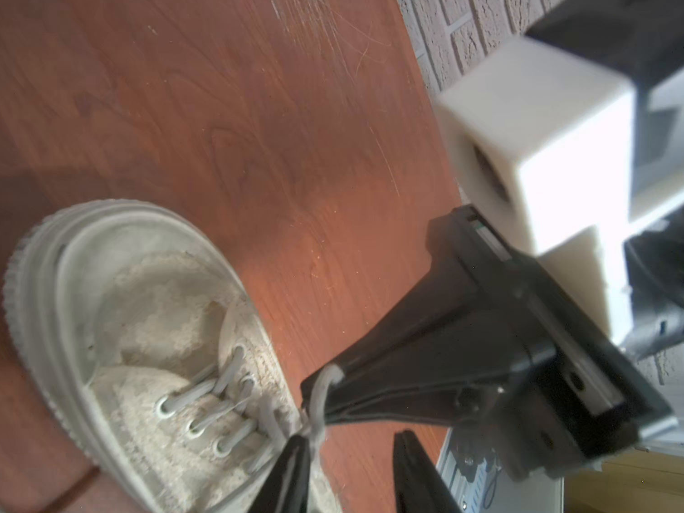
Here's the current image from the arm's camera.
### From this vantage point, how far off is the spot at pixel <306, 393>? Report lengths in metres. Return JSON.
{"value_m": 0.122}

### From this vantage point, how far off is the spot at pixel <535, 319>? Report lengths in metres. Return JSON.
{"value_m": 0.100}

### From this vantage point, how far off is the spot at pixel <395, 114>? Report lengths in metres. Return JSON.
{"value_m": 0.451}

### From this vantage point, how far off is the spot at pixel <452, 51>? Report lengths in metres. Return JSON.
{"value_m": 0.556}

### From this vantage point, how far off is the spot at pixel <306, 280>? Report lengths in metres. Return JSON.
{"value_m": 0.267}

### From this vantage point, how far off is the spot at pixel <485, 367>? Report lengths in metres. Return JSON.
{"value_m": 0.098}

